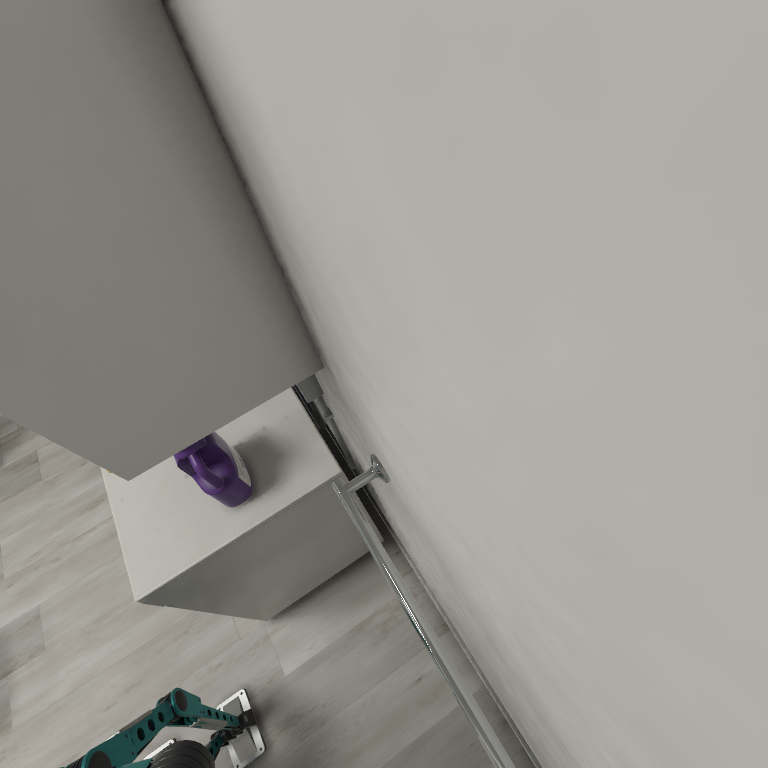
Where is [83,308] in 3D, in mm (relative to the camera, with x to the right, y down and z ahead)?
(-245, -62, 356)

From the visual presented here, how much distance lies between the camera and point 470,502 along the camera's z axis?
24.7 centimetres

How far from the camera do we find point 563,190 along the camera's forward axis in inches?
2.73

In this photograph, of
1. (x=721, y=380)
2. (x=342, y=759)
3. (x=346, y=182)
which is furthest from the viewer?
(x=342, y=759)

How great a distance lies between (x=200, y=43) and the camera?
0.757ft

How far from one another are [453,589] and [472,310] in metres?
0.656

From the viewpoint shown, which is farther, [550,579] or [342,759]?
[342,759]

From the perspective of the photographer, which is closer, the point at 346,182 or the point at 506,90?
the point at 506,90

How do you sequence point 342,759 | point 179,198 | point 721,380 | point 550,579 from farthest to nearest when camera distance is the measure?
1. point 342,759
2. point 179,198
3. point 550,579
4. point 721,380

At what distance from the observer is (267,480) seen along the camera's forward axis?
3.625ft

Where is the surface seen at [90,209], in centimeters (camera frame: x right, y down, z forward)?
(-20.8, -12.4, 30.9)

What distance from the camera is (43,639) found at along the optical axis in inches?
70.27

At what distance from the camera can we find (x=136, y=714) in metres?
1.608

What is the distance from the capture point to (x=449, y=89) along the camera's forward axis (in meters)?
0.080

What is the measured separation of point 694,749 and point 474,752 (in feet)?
5.557

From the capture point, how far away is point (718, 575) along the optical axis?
86 millimetres

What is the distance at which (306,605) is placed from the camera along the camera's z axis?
172.5 cm

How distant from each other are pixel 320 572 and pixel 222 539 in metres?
0.686

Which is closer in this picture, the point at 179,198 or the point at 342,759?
the point at 179,198

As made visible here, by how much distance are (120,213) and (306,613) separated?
173.0 centimetres

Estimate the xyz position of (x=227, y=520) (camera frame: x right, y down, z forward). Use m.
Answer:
(-0.382, 0.333, 1.064)

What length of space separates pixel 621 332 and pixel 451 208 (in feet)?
0.158

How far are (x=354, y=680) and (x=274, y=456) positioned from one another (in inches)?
39.45
